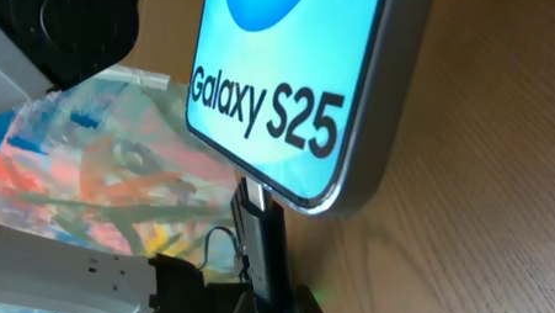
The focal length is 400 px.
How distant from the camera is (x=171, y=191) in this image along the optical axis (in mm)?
1164

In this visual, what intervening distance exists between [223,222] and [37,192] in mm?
545

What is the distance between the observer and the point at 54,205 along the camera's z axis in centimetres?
111.6

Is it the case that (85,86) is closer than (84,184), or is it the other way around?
(85,86)

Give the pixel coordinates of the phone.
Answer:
(293, 40)

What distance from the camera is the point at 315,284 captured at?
415 mm

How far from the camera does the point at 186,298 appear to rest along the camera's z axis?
42.1 cm

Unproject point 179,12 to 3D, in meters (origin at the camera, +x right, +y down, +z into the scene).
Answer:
(-0.196, -0.283, 0.797)

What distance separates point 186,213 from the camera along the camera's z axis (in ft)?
4.048

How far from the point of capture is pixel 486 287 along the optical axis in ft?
0.788

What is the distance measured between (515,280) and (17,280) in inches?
14.17

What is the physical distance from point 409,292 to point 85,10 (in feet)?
0.904

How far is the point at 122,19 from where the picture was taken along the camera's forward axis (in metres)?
0.197

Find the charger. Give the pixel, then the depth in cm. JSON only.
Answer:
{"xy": [259, 232], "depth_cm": 8.1}

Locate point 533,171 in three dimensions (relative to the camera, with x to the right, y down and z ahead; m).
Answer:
(0.143, 0.009, 0.226)

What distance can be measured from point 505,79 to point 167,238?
1.202 meters

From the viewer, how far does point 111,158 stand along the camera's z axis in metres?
1.040

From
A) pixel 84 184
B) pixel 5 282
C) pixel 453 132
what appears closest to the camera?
pixel 453 132

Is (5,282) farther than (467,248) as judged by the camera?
Yes
